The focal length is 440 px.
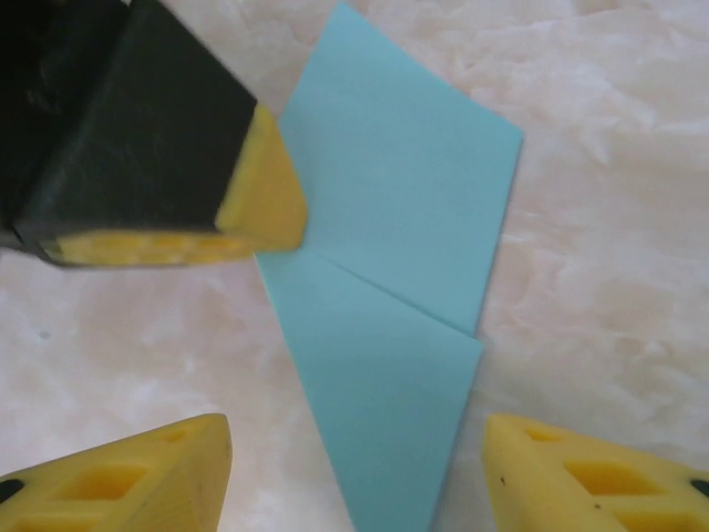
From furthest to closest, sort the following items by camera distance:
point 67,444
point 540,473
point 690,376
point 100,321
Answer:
point 100,321 → point 67,444 → point 690,376 → point 540,473

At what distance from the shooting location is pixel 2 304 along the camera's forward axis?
22.1 centimetres

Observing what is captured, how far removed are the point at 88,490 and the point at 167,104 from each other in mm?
71

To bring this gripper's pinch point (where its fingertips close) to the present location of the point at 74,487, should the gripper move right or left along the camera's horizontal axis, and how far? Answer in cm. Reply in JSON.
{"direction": "left", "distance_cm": 4.4}

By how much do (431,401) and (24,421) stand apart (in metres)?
0.177

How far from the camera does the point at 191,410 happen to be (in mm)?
175

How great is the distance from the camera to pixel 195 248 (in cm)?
10.3

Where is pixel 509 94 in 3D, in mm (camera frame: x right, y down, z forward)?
(73, -84, 206)

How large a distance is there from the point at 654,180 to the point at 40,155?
0.203m

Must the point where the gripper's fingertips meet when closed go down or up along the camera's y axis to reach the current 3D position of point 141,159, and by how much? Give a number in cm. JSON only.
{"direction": "up", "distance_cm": 5.7}

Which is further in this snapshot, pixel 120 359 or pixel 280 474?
pixel 120 359

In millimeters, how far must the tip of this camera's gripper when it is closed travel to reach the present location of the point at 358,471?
65

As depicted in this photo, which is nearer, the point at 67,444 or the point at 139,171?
the point at 139,171

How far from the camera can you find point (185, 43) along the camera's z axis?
90 mm

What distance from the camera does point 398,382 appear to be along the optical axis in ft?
0.508

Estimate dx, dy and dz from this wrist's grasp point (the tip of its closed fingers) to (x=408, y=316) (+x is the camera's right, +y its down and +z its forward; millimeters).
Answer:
(19, -18, 70)

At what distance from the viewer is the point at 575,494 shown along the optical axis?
60 mm

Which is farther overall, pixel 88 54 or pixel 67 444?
pixel 67 444

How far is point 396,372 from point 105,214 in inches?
4.25

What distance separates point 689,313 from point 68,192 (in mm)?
187

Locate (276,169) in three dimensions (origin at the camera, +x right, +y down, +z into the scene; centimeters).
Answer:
(-1.9, -2.5, 10.7)

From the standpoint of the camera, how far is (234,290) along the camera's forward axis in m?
0.194

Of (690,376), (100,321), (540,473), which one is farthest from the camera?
(100,321)

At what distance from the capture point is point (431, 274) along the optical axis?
0.172 metres

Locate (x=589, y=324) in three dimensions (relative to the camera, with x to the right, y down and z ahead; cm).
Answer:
(8.5, 1.9, 15.7)

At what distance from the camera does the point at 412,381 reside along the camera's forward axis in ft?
0.510

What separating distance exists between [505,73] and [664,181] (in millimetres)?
88
